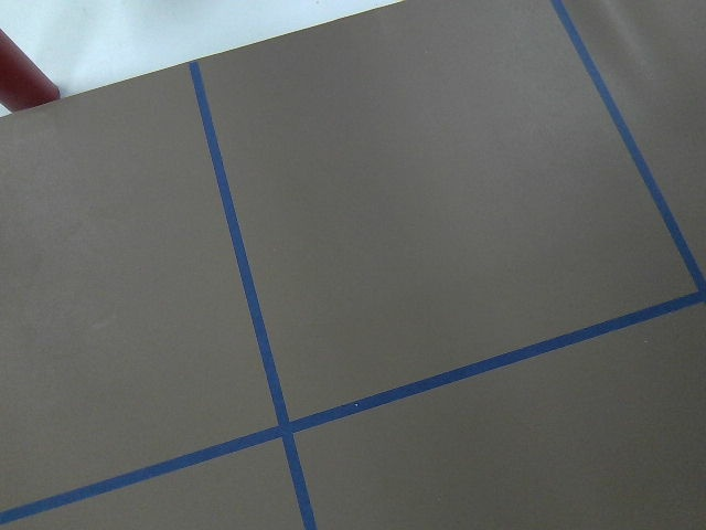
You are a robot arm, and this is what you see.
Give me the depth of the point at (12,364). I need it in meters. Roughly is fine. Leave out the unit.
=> 0.48
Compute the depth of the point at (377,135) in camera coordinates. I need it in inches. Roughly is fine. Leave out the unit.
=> 21
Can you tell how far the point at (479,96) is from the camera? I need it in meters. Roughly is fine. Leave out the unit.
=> 0.53
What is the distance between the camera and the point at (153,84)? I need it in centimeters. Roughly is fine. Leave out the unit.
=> 55
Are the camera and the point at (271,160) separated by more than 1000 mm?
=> No.
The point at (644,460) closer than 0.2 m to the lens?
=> No.
